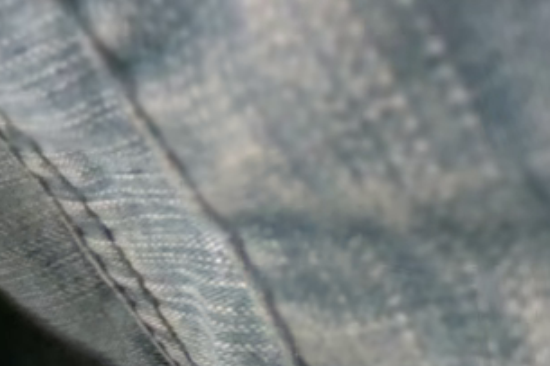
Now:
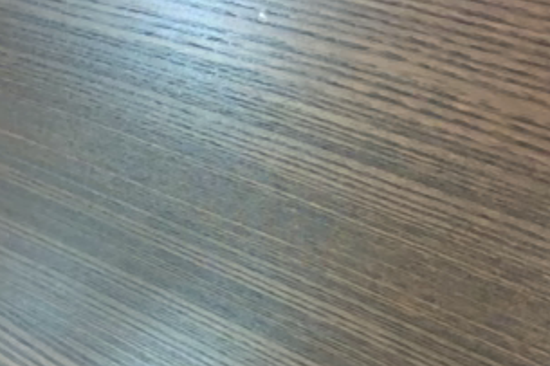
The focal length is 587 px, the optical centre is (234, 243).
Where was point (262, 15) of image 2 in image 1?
out of view
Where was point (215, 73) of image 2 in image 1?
out of view
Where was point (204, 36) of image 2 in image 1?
out of view
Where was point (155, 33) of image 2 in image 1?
out of view
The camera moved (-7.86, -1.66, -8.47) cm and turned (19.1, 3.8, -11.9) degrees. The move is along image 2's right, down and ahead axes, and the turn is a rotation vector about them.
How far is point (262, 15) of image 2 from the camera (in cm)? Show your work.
Same point in image 1: out of view, so can't triangulate
Estimated depth ≈ 17.8 cm
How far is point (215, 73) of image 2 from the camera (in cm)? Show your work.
Same point in image 1: out of view, so can't triangulate
Estimated depth ≈ 18.7 cm
